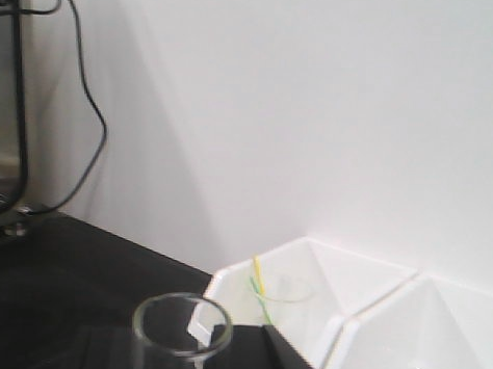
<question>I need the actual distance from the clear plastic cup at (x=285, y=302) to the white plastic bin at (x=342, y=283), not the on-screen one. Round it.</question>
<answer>9 centimetres</answer>
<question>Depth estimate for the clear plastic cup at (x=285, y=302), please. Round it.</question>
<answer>66 centimetres</answer>
